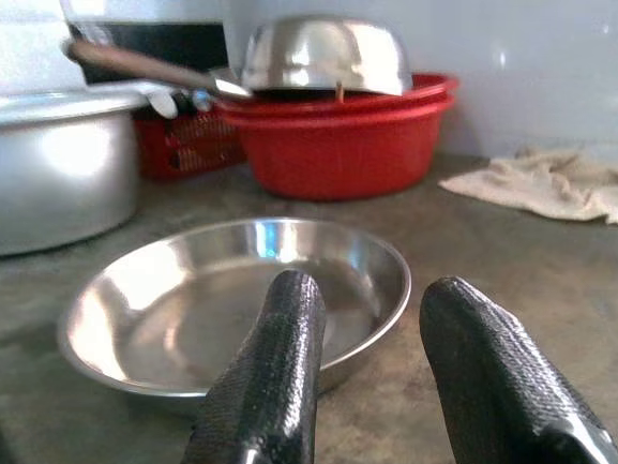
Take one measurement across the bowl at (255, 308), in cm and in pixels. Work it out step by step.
Real size ≈ 17.2 cm
Endpoints: (59, 339), (409, 285)
Apparent size = √((409 − 59)² + (339 − 285)²) = 354 px
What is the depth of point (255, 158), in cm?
46.4
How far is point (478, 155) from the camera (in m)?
0.59
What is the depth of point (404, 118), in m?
0.41
